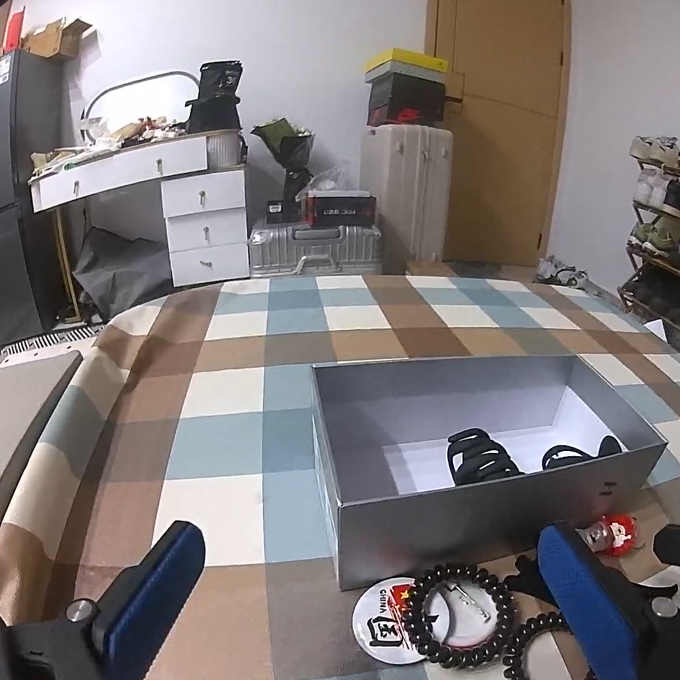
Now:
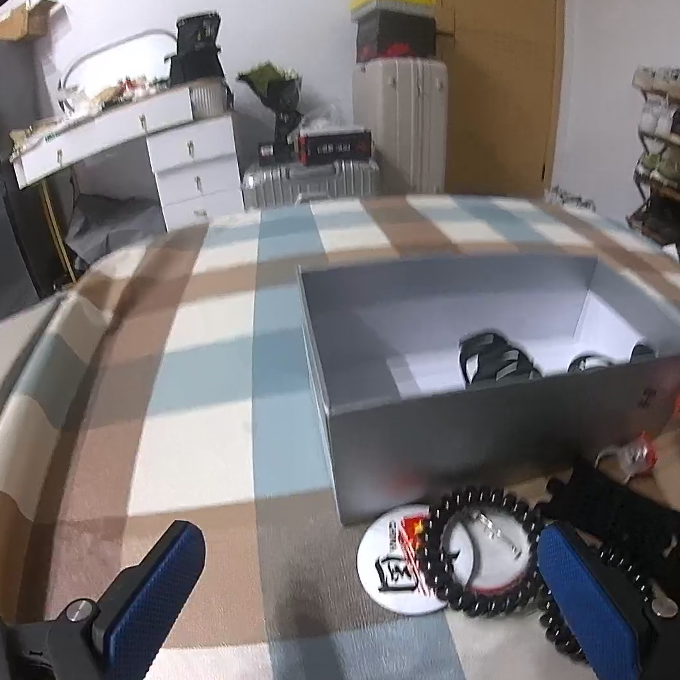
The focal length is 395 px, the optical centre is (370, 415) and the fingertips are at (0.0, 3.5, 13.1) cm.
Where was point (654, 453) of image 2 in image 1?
[612, 533]
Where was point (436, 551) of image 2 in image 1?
[418, 614]
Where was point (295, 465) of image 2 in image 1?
[301, 536]
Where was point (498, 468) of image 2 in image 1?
[475, 547]
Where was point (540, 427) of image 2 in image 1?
[513, 514]
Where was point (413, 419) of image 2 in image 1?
[405, 510]
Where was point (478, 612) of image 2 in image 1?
[451, 664]
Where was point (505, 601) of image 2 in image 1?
[474, 656]
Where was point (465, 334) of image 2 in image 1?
[453, 433]
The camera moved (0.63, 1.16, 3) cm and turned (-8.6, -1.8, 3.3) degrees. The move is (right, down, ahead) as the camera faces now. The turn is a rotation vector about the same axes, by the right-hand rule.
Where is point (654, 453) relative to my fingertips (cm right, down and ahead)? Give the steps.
In image 1: (612, 533)
Lens distortion: too large to triangulate
Depth ~ 14.8 cm
Right of the camera ~ 13.2 cm
Down from the camera ~ 1.8 cm
From the fingertips = (right, down, depth) - fingertips = (13.2, 1.8, 14.8) - (0.0, 3.5, 13.1) = (13.2, -1.7, 1.7) cm
Between the fingers? no
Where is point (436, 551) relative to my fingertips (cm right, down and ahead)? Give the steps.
In image 1: (418, 614)
Lens distortion: too large to triangulate
Depth ~ 12.9 cm
Right of the camera ~ 2.3 cm
Down from the camera ~ 4.7 cm
From the fingertips = (right, down, depth) - fingertips = (2.3, 4.7, 12.9) - (0.0, 3.5, 13.1) = (2.3, 1.2, -0.2) cm
Between the fingers? maybe
